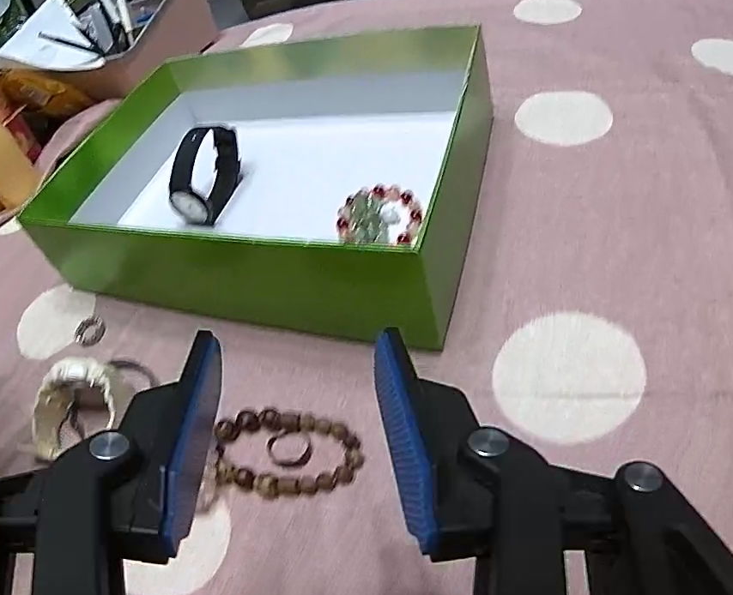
[request] How much farther off is the surface at (295, 147) than the surface at (485, 225) (cm)? Use a full sentence.
[reply] Behind the surface at (485, 225), at a greater camera distance, sits the surface at (295, 147), by 9.2 cm.
[request] How much farther off is the surface at (281, 333) than the surface at (682, 457) (cm)? Use a full sentence.
[reply] Behind the surface at (682, 457), at a greater camera distance, sits the surface at (281, 333), by 9.5 cm.
[request] How much farther off is the surface at (411, 261) than the surface at (501, 464) (cm)? Use a full sentence.
[reply] Behind the surface at (501, 464), at a greater camera distance, sits the surface at (411, 261), by 12.5 cm.
[request] Is the camera more than 50 cm away from the surface at (266, 527)?
[reply] No.
